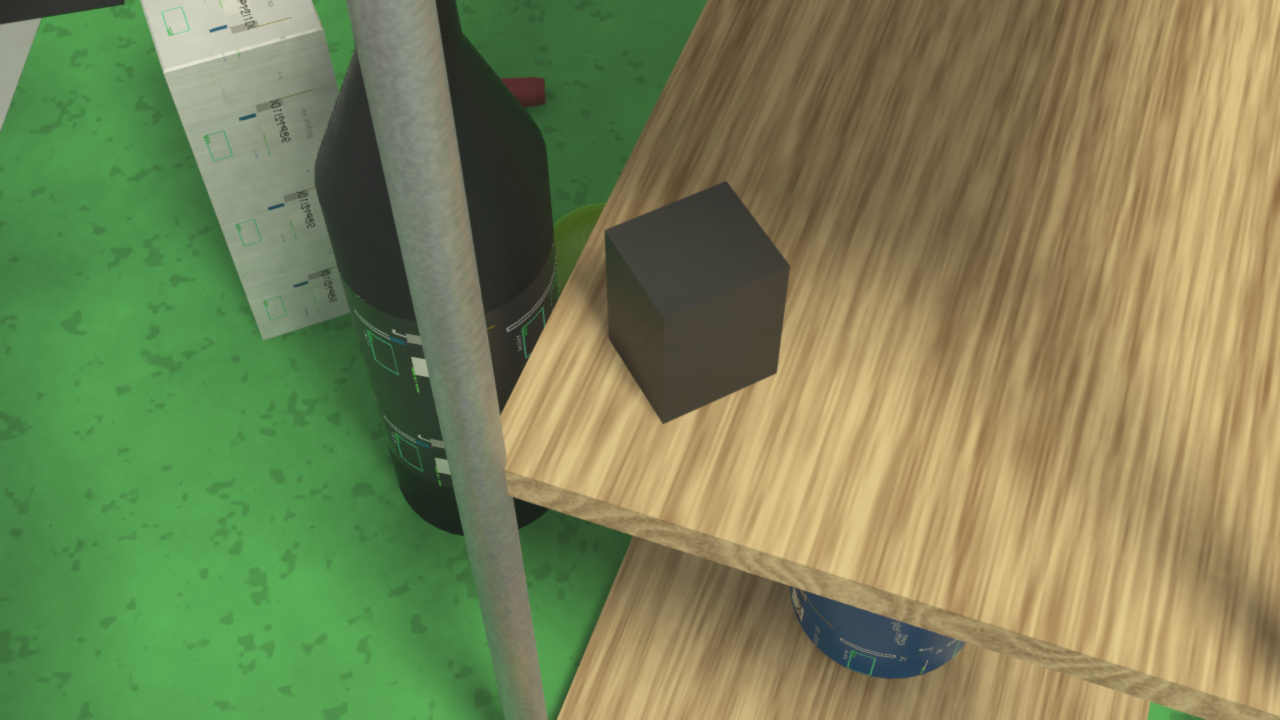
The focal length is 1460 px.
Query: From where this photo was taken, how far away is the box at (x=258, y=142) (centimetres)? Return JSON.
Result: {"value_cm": 57.2}
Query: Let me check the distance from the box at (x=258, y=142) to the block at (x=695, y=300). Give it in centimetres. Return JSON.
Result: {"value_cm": 30.0}
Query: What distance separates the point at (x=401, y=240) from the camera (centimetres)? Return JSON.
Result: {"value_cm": 28.1}
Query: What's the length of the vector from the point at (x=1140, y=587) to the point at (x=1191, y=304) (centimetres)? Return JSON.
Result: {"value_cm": 8.7}
